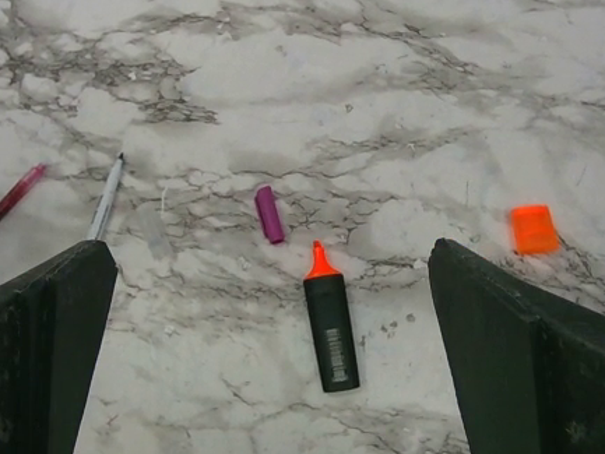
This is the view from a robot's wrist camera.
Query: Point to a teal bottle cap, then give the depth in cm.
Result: This photo doesn't show any teal bottle cap.
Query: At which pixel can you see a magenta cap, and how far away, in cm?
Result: <270, 214>, 39.4 cm
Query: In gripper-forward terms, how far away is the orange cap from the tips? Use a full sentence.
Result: In the pointing direction, the distance still to close between the jaws and the orange cap is 13.3 cm.
